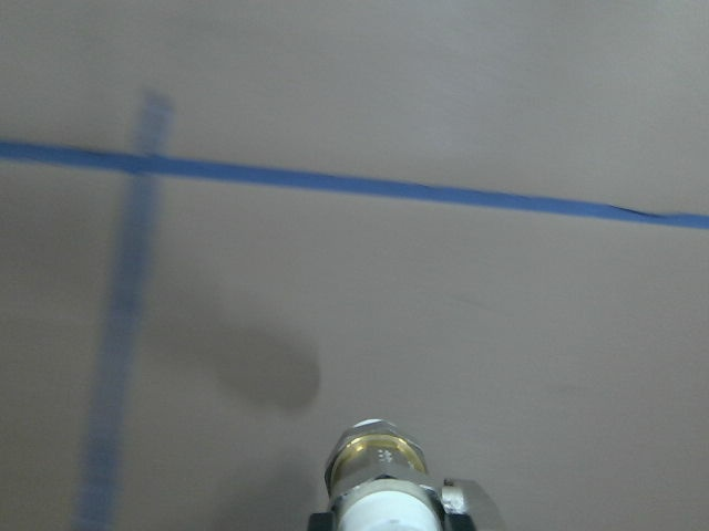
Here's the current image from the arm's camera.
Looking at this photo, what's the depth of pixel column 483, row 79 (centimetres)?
31.8 centimetres.
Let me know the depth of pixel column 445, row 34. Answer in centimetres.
31.4 centimetres.
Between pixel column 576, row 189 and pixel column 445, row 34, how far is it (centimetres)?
12.7 centimetres.
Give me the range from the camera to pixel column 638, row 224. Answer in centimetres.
34.1 centimetres.
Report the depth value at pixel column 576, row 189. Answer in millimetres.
330 millimetres.
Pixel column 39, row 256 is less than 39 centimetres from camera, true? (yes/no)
Yes.
